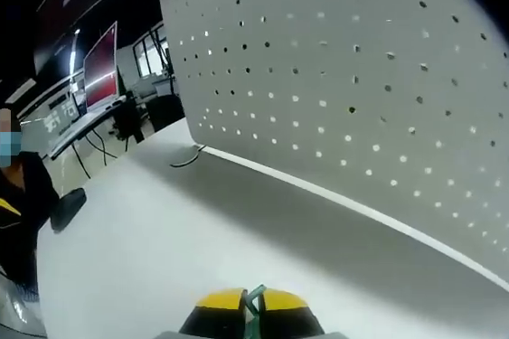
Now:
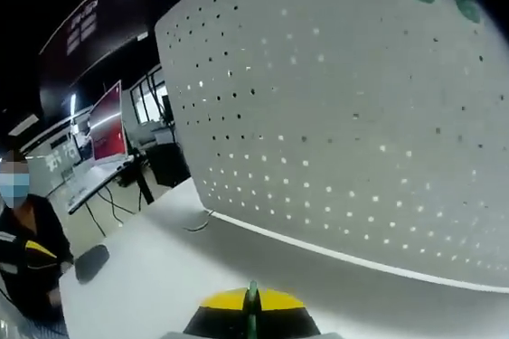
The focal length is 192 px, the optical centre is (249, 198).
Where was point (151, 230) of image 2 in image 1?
[134, 169]
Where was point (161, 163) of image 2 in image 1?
[158, 112]
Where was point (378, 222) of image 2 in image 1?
[406, 164]
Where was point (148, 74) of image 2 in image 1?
[152, 30]
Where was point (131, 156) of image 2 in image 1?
[123, 96]
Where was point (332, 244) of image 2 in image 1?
[344, 188]
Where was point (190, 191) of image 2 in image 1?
[182, 129]
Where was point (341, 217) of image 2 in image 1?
[360, 151]
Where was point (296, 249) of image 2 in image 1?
[299, 192]
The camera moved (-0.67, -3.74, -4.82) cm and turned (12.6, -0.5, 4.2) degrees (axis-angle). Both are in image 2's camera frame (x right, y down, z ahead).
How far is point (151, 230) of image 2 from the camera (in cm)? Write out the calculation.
In image 1: (134, 169)
Lens distortion: too large to triangulate
Depth by eye ≈ 36.0 cm
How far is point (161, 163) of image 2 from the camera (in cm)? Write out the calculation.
In image 1: (158, 112)
Lens distortion: too large to triangulate
Depth by eye ≈ 233.2 cm
